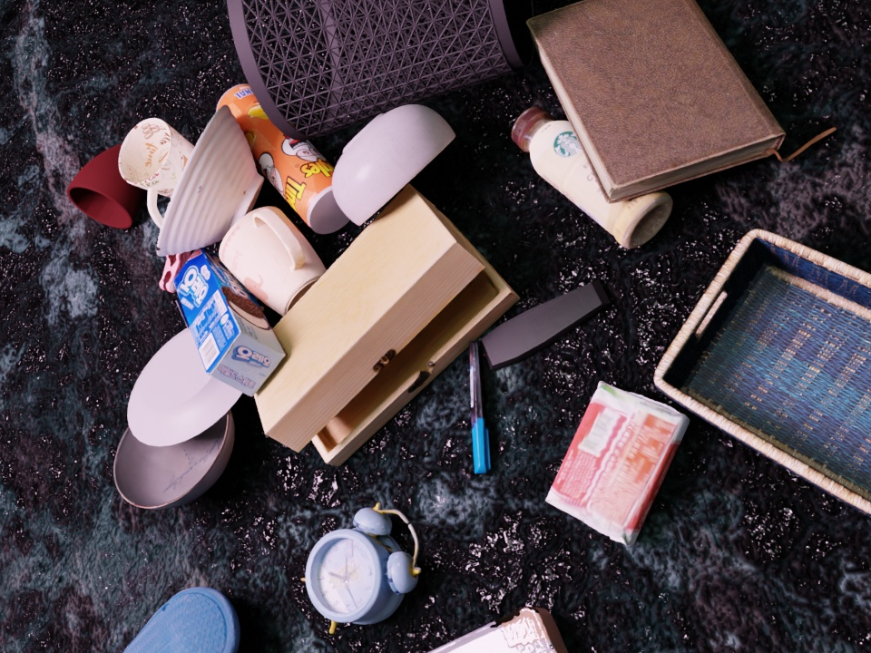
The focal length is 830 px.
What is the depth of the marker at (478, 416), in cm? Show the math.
Edge pixels: (472, 341), (482, 474)
Physical size across the line of sight ≈ 12.2 cm
Size in the image = √((482 − 472)² + (474 − 341)²) = 133 px
Distance = focal length × physical size ÷ size in the image = 830 × 12.2 ÷ 133 = 76.1 cm
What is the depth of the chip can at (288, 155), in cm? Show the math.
Edge pixels: (226, 90), (346, 225)
Physical size across the line of sight ≈ 20.1 cm
Size in the image = √((346 − 226)² + (225 − 90)²) = 181 px
Distance = focal length × physical size ÷ size in the image = 830 × 20.1 ÷ 181 = 92.2 cm
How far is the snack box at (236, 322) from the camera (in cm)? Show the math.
Edge pixels: (191, 257), (259, 389)
Physical size across the line of sight ≈ 15.4 cm
Size in the image = √((259 − 191)² + (389 − 257)²) = 148 px
Distance = focal length × physical size ÷ size in the image = 830 × 15.4 ÷ 148 = 86.4 cm
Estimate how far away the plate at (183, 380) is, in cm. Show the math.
Edge pixels: (132, 435), (208, 373)
Physical size across the line of sight ≈ 10.7 cm
Size in the image = √((208 − 132)² + (435 − 373)²) = 98 px
Distance = focal length × physical size ÷ size in the image = 830 × 10.7 ÷ 98 = 90.6 cm
